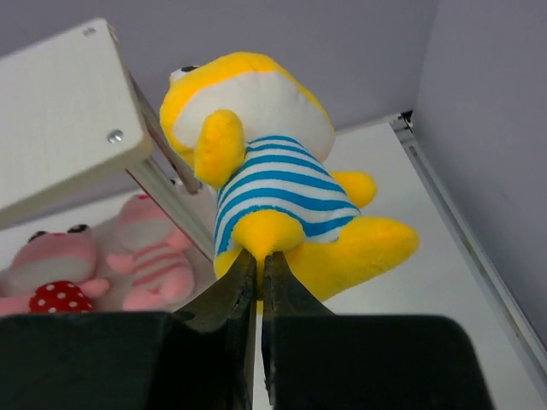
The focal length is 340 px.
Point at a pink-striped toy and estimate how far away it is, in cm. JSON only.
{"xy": [156, 264], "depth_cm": 43.4}
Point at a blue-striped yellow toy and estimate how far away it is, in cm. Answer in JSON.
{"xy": [253, 132], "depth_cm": 18.1}
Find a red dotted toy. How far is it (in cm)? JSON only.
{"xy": [60, 296], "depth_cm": 43.3}
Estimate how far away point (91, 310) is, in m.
0.457
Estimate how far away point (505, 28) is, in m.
0.366
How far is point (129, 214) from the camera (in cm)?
45.6
